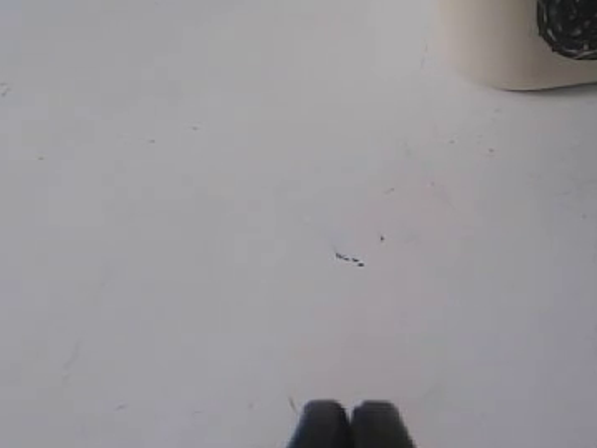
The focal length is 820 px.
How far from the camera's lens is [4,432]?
28.8 centimetres

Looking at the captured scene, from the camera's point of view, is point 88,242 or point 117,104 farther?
point 117,104

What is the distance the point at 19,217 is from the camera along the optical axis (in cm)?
37.7

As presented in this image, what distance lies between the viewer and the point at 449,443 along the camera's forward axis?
251 mm

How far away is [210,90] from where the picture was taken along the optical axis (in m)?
0.43

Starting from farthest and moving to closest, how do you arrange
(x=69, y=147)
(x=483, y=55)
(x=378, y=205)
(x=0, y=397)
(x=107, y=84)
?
(x=107, y=84)
(x=69, y=147)
(x=483, y=55)
(x=378, y=205)
(x=0, y=397)

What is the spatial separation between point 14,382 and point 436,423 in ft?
0.51

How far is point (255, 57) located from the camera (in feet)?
1.46

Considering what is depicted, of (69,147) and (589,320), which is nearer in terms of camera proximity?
(589,320)

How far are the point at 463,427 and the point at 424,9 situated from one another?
0.866 feet

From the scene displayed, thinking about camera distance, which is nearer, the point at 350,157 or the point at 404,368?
the point at 404,368

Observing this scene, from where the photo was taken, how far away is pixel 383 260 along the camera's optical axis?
0.32 m

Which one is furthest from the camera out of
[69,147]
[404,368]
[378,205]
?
[69,147]

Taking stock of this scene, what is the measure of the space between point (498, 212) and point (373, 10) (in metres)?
0.18

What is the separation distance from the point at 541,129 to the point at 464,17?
0.06 m

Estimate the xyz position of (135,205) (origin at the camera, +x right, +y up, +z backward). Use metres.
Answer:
(-0.072, 0.008, -0.368)

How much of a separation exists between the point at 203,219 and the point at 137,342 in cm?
6.8

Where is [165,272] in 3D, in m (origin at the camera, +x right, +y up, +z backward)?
(-0.054, -0.020, -0.333)

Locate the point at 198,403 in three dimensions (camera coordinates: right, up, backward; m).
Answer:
(-0.034, -0.061, -0.281)

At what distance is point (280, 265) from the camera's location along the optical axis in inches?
12.71

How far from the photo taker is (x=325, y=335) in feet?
0.96

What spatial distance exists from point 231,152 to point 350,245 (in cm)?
8.9

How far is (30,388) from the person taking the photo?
30.1 cm
